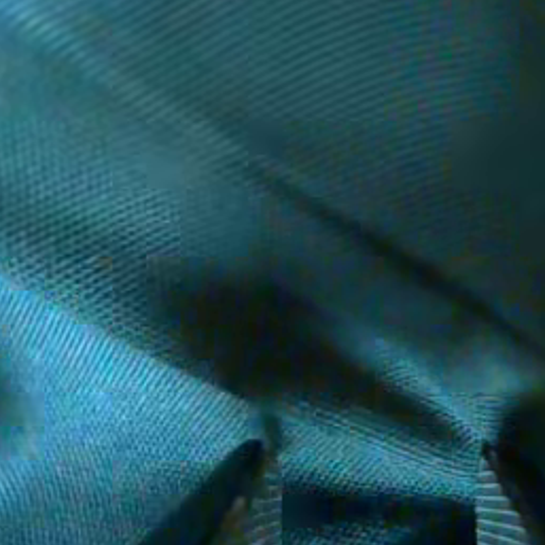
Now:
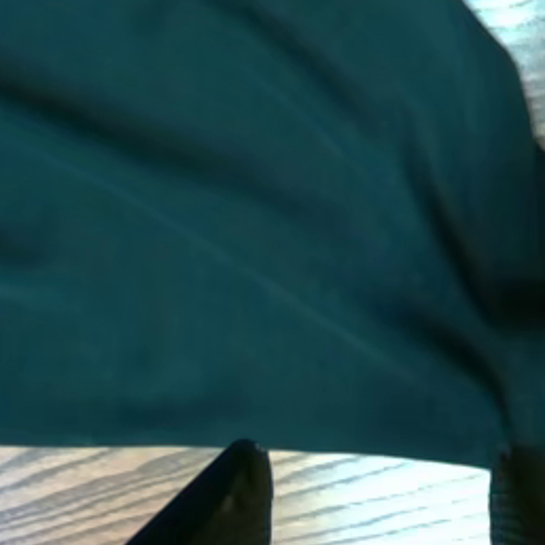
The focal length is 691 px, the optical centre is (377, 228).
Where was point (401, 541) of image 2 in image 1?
out of view
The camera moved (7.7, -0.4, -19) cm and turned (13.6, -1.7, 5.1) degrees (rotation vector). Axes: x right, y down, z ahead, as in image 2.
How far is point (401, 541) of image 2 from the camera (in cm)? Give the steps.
Match in image 1: out of view, so can't triangulate
Estimated depth: about 28.7 cm
